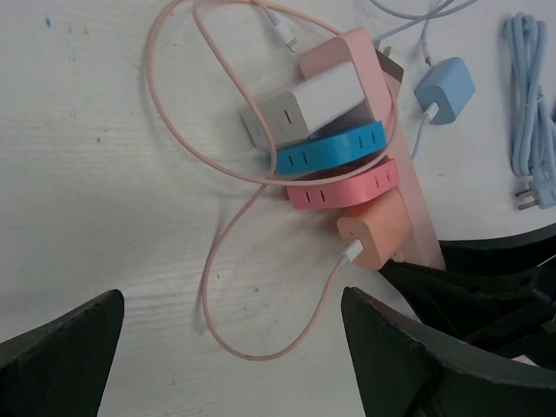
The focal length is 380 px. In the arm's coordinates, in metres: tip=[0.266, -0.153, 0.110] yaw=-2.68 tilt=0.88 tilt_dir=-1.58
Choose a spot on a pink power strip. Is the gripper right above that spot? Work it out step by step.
Pink power strip: pixel (354, 45)
Where the gripper would land: (161, 258)
Gap right in the image ~ 0.108 m
Gap up in the image ~ 0.133 m
Image right, in the arm's axes = (cos(yaw), sin(yaw)) = (cos(-2.68), sin(-2.68)) = (-0.895, -0.445)
Image up, in the arm's axes = (-sin(yaw), cos(yaw)) = (0.445, -0.895)
Move = gap right * image right + gap up * image up = 0.108 * (-0.895, -0.445) + 0.133 * (0.445, -0.895) = (-0.037, -0.167) m
New position = tip + move = (0.266, -0.153) + (-0.037, -0.167) = (0.229, -0.320) m
Length of the move = sqrt((-0.037)**2 + (-0.167)**2) = 0.171 m
Lined up (within 0.02 m)? 0.171 >= 0.02, so no
